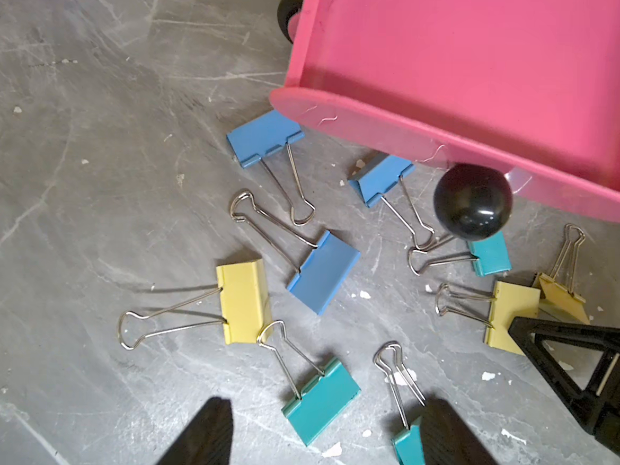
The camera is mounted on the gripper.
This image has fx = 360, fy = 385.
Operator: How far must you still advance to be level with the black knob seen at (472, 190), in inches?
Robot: 2.5 in
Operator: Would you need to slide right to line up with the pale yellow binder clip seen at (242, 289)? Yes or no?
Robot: no
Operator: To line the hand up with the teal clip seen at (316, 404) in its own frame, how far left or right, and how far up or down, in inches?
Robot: 0.1 in to the left / 5.1 in down
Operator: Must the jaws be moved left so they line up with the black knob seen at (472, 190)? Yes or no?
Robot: no
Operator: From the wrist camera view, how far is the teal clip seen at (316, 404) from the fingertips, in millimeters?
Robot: 166 mm
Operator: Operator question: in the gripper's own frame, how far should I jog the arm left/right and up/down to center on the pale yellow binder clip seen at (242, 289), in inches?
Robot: 2.1 in to the left / 2.4 in down
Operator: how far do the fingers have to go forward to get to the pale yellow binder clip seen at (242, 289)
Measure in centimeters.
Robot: 13.1 cm
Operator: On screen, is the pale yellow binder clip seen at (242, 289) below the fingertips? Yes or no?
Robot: no
